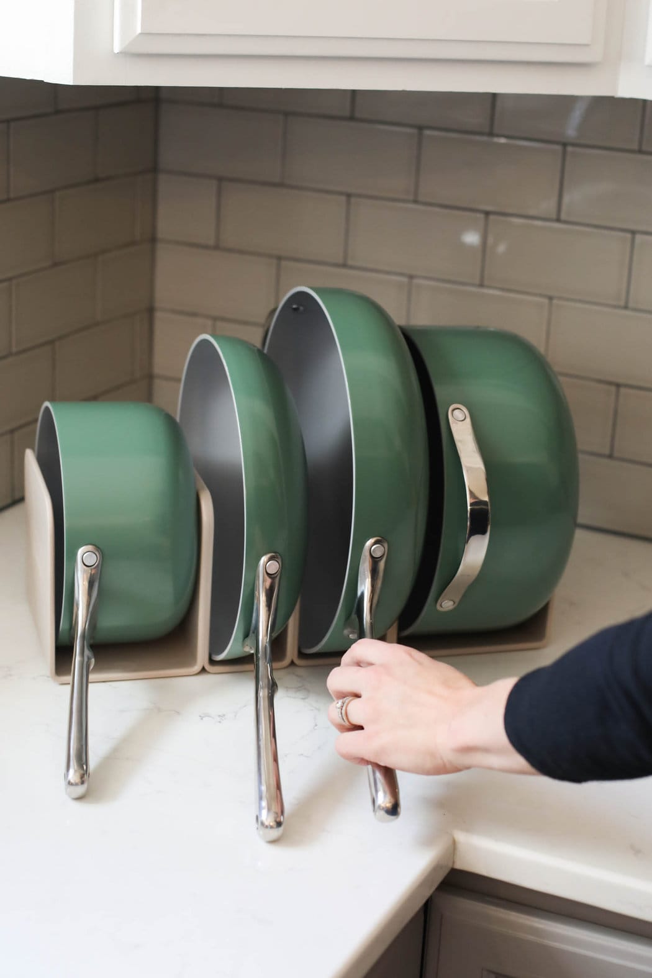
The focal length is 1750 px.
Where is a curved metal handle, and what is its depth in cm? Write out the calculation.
Pixel: (265, 700)
Edge pixels: (265, 556), (269, 841)
Size in pixels = √((269 − 265)² + (841 − 556)²) = 285 px
Physical size ≈ 19.8 cm
Depth = focal length × physical size / size in pixels = 1750 × 19.8 / 285 = 121.6 cm
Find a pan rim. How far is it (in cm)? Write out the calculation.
Pixel: (352, 435)
Edge pixels: (308, 285), (328, 638)
Size in pixels = √((328 − 308)² + (638 − 285)²) = 354 px
Physical size ≈ 26.4 cm
Depth = focal length × physical size / size in pixels = 1750 × 26.4 / 354 = 130.5 cm
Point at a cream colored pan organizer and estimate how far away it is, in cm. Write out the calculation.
Pixel: (197, 617)
Edge pixels: (28, 586), (541, 644)
Size in pixels = √((541 − 28)² + (644 − 586)²) = 516 px
Physical size ≈ 39.3 cm
Depth = focal length × physical size / size in pixels = 1750 × 39.3 / 516 = 133.3 cm
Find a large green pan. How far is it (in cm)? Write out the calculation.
Pixel: (355, 467)
Edge pixels: (339, 292), (382, 816)
Size in pixels = √((382 − 339)² + (816 − 292)²) = 526 px
Physical size ≈ 38.4 cm
Depth = focal length × physical size / size in pixels = 1750 × 38.4 / 526 = 127.8 cm
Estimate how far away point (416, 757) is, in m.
1.116
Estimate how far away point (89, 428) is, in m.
1.273
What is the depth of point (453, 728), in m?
1.084
